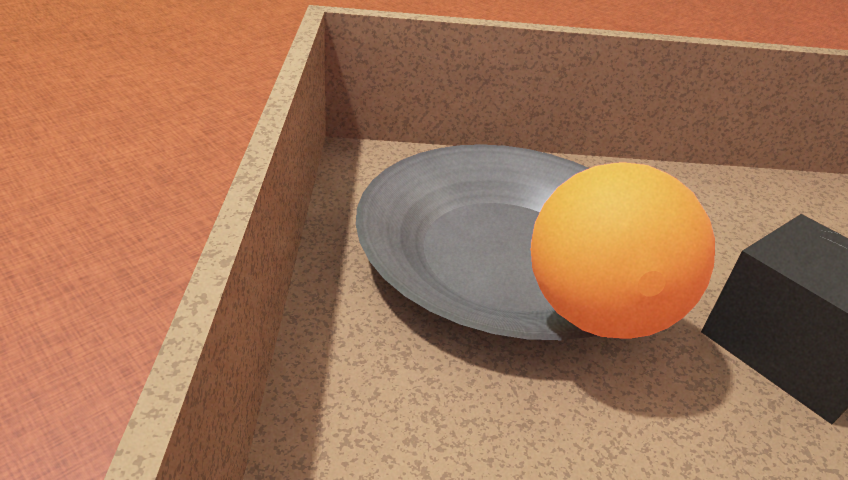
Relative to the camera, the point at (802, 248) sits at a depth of 9.5 in.
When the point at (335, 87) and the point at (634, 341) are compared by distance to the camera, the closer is the point at (634, 341).
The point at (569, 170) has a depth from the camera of 12.7 in.
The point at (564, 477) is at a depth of 8.0 in.
